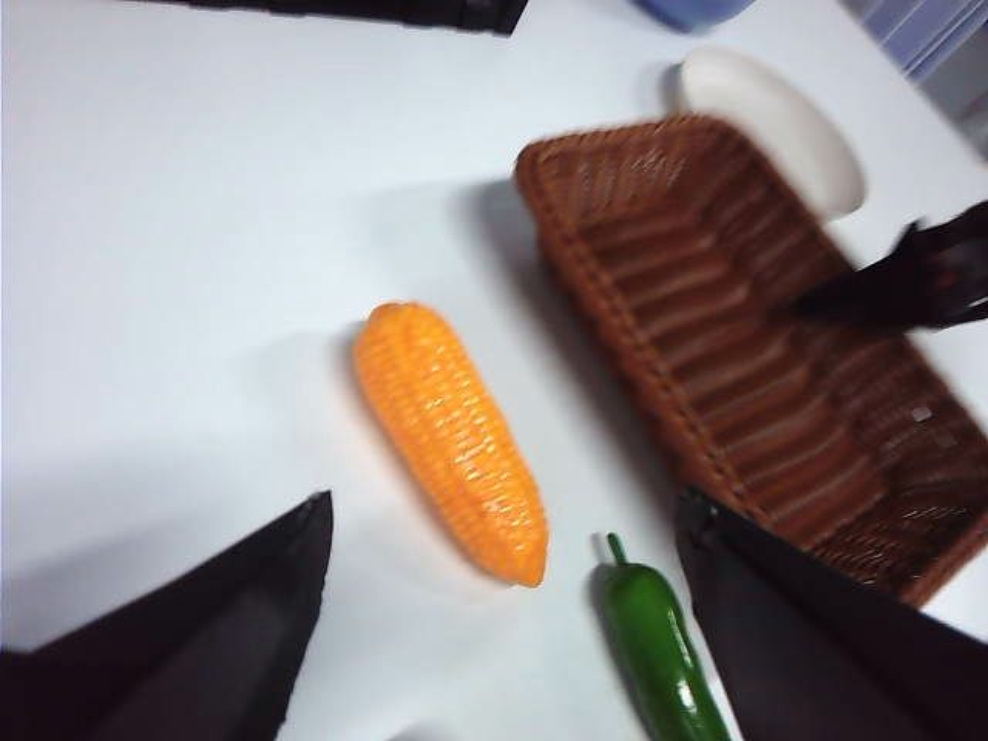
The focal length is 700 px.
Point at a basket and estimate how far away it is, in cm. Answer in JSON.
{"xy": [727, 355], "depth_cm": 43.6}
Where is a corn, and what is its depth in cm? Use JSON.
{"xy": [450, 433], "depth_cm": 28.6}
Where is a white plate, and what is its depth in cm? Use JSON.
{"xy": [772, 122], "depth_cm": 66.4}
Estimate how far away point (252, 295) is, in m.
0.336
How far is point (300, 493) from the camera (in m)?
0.297
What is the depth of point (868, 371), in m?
0.418
